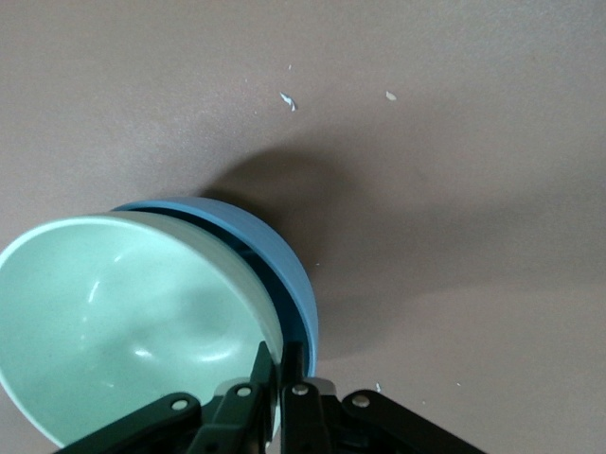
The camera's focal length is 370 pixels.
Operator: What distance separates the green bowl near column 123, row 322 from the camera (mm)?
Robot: approx. 187 mm
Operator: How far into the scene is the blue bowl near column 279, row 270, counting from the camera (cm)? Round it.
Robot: approx. 15 cm
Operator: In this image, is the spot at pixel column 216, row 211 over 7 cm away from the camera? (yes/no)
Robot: yes
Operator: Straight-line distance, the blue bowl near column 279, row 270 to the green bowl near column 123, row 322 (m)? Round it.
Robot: approx. 0.09 m
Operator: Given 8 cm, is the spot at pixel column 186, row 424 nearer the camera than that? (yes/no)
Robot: no
